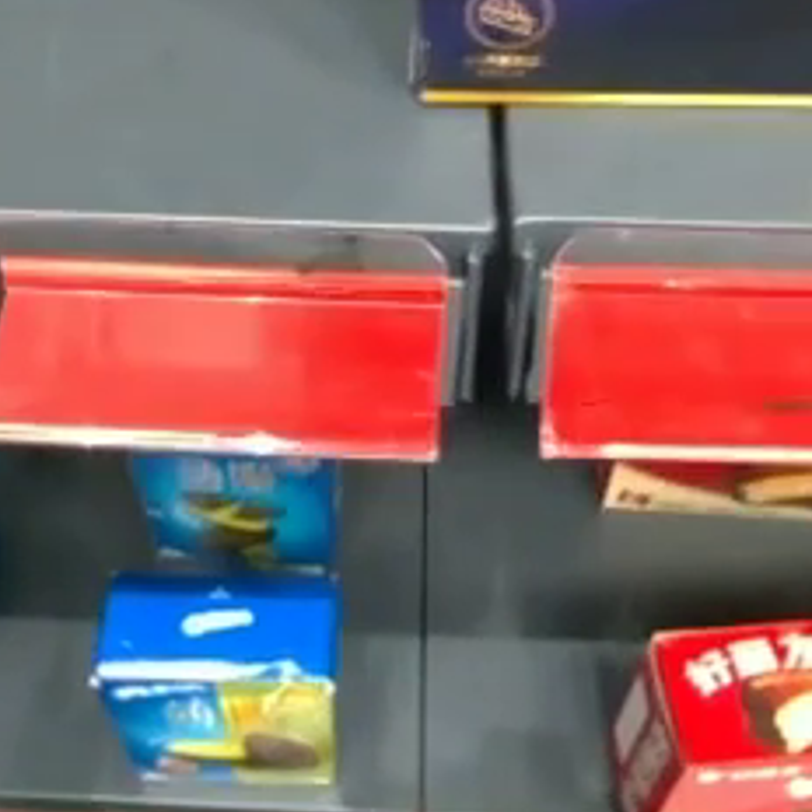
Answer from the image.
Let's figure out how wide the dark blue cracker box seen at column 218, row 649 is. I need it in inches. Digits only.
4
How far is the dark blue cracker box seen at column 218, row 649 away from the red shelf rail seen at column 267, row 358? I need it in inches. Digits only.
10
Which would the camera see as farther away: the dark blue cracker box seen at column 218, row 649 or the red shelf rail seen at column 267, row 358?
dark blue cracker box
